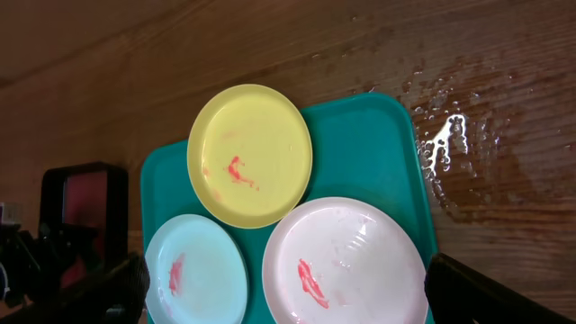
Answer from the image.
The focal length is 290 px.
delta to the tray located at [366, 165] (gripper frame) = right: 4 inches, down: 3 inches, forward: 9 inches
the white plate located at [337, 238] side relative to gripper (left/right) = right
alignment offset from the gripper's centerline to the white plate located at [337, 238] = right: 2 inches, down: 6 inches
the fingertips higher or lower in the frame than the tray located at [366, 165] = lower
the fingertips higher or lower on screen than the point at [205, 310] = higher
